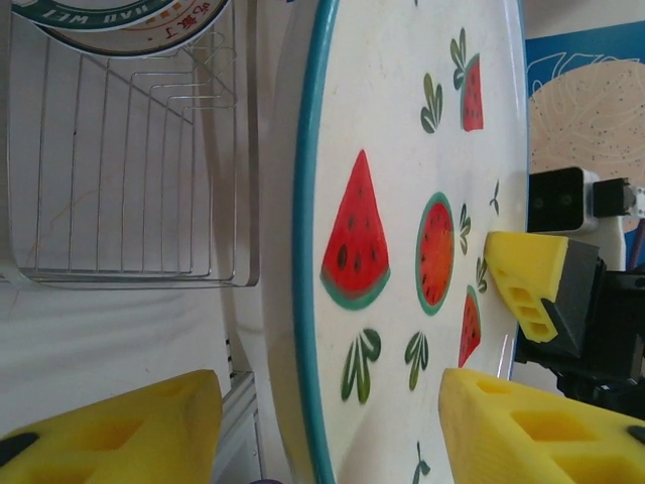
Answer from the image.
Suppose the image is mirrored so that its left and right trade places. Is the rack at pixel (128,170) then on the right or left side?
right
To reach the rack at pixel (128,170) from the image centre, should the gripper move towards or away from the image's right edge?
away from
